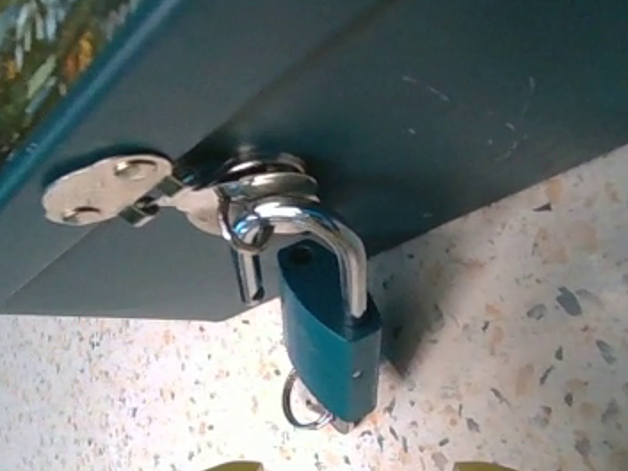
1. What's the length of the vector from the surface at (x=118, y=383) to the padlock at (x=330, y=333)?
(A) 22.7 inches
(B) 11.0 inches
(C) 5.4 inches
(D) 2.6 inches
(C)
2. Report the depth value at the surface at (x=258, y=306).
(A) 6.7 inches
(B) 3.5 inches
(A)
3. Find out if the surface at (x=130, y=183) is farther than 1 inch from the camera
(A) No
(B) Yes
(B)
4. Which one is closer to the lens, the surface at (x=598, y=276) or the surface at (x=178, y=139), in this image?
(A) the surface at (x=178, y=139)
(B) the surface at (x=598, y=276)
(A)
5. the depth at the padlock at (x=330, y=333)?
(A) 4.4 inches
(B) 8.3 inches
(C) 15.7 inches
(A)
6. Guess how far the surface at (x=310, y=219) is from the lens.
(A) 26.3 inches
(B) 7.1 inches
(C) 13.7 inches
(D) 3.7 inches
(D)
